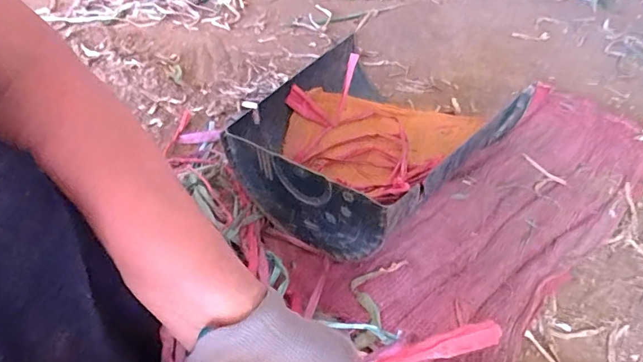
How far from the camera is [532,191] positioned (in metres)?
0.741

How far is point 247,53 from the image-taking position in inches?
42.51

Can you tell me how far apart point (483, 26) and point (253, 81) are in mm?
692

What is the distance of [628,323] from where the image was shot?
58.9 centimetres

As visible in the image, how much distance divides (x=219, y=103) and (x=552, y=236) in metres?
0.643

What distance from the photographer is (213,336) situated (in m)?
0.241

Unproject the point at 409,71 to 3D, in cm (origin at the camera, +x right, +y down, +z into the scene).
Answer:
(20.5, -25.7, 104.1)

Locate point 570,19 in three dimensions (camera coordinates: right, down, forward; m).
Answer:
(0.701, -0.456, 1.261)

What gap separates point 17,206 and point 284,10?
47.81 inches

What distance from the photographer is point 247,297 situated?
254mm

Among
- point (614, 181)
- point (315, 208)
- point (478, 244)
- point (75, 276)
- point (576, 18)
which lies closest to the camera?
point (75, 276)

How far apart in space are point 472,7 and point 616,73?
498 mm

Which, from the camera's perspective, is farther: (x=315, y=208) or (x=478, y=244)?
(x=478, y=244)

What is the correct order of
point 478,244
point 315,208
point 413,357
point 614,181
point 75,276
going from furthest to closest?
point 614,181, point 478,244, point 315,208, point 413,357, point 75,276

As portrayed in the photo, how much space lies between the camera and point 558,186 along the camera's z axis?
2.492 ft

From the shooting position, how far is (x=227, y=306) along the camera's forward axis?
0.818 ft

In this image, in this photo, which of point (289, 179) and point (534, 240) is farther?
point (534, 240)

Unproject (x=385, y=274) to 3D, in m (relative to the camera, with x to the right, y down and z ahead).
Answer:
(0.086, 0.125, 0.596)

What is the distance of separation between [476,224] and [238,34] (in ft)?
2.647

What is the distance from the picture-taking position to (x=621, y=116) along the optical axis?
0.921 metres

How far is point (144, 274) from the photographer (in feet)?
0.816

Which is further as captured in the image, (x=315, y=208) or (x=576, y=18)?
(x=576, y=18)

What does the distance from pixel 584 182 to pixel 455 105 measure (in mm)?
290
